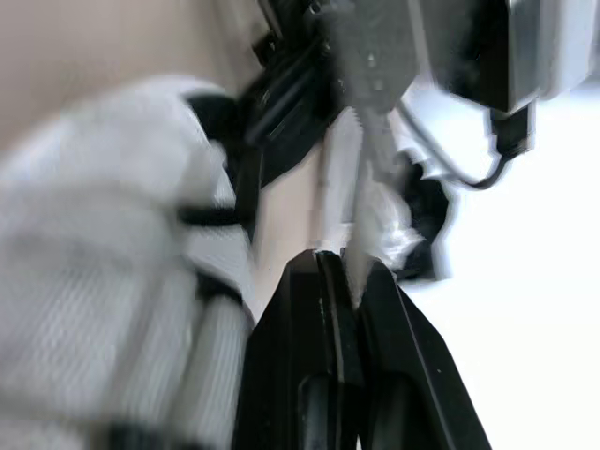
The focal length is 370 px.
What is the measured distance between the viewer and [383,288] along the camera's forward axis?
0.220 feet

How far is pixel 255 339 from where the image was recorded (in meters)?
0.060

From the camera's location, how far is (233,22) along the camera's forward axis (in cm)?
16.8

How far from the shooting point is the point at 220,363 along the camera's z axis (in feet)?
0.206

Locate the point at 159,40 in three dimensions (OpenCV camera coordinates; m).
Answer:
(-0.052, -0.069, 0.134)

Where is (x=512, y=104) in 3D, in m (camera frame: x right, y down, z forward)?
(0.063, -0.037, 0.108)

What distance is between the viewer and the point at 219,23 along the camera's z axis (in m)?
0.161

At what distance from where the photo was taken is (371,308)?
0.063 metres

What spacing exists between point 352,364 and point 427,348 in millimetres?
13

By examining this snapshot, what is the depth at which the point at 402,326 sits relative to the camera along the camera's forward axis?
0.202 ft

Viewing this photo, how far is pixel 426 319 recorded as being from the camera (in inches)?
2.53

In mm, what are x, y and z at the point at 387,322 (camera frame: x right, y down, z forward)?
(15, 16, 62)

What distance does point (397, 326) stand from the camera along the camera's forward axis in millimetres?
61

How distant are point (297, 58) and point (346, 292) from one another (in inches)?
4.32
